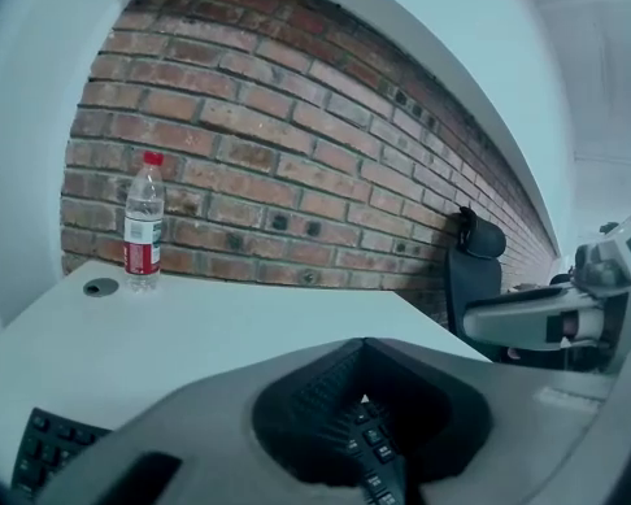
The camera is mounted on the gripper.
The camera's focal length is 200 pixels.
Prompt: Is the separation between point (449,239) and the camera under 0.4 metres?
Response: No

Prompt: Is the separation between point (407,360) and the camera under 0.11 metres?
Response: Yes

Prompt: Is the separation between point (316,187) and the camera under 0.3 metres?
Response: No

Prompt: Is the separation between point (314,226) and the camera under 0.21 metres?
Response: No

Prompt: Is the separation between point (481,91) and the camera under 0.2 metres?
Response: No

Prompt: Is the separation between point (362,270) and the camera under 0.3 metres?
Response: No

